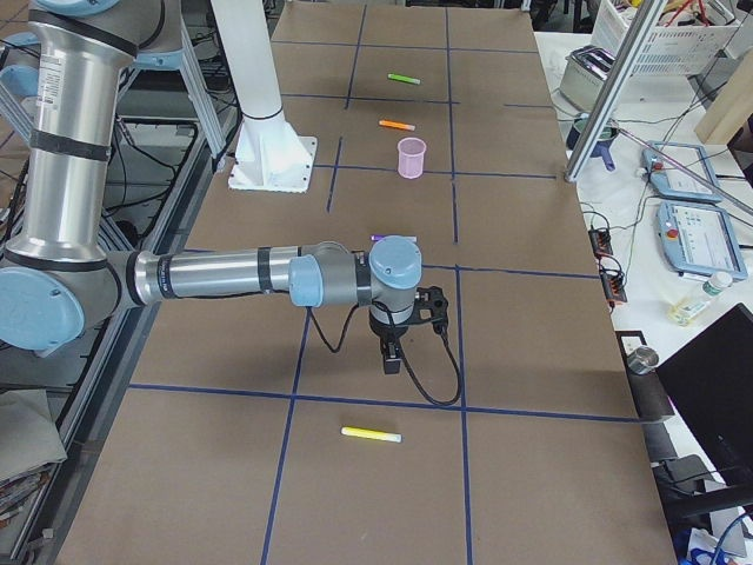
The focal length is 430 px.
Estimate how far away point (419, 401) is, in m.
1.016
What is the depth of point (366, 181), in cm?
144.8
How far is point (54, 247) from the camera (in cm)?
56.5
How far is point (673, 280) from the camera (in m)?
1.344
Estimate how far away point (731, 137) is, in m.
1.700
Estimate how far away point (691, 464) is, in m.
1.030
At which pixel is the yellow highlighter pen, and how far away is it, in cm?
(353, 432), 97.1 cm
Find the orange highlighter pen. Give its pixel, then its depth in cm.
(384, 123), 161.4 cm
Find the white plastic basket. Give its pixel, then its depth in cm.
(686, 37), 184.4 cm
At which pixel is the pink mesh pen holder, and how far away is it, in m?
(411, 158), 1.383 m
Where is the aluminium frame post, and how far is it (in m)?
(619, 75), 1.130 m
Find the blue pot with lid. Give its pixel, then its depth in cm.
(610, 132), 163.7 cm
